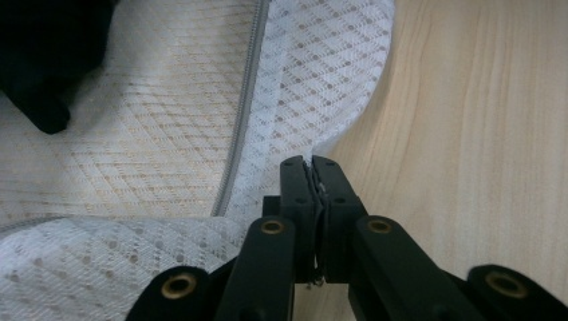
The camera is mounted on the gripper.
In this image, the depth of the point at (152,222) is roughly 10 cm.
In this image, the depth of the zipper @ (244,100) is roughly 12 cm.
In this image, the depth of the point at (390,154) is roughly 12 cm.
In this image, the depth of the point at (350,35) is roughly 12 cm.
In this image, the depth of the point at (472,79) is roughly 13 cm.
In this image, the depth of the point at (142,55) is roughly 14 cm.
